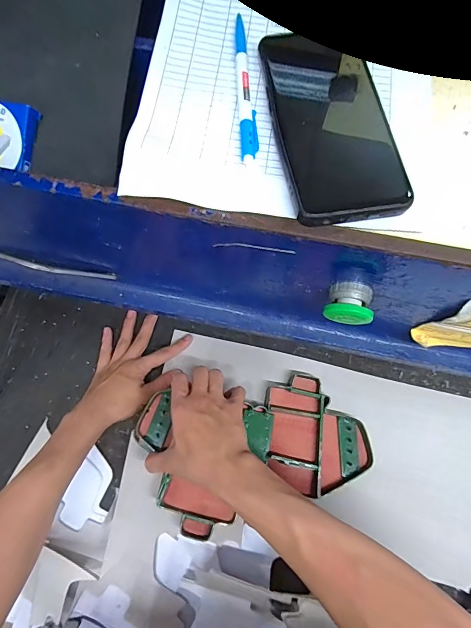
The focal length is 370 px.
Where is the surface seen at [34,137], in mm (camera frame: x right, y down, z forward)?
(-166, -146, 309)

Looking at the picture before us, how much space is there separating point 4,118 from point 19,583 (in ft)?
1.340

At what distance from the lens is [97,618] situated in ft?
1.529

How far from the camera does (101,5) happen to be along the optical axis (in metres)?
0.319

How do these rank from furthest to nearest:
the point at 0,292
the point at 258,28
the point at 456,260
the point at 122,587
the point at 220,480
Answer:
the point at 0,292 > the point at 122,587 > the point at 220,480 > the point at 258,28 > the point at 456,260

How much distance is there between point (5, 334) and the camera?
0.571 m

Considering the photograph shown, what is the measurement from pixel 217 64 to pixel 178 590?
1.858 feet

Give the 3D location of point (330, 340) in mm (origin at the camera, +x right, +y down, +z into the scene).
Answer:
(108, 30, 425)

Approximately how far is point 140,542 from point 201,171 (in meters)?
0.456

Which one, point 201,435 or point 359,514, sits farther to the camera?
point 359,514

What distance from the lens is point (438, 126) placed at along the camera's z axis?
0.899 ft

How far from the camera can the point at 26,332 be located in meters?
0.572

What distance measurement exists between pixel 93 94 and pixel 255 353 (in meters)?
0.396

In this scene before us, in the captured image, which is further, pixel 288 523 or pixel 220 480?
pixel 220 480

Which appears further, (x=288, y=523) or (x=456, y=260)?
(x=288, y=523)

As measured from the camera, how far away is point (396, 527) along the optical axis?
0.480 metres

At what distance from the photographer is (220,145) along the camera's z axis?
0.877 feet

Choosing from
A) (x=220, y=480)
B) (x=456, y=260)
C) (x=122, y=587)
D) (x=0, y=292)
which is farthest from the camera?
(x=0, y=292)

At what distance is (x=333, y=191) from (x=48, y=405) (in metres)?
0.493

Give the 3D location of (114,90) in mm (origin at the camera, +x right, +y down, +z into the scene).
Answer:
(-101, -185, 310)

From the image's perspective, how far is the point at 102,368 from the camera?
1.750ft

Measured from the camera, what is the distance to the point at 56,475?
0.396 meters

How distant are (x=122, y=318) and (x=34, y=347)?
14.2 centimetres
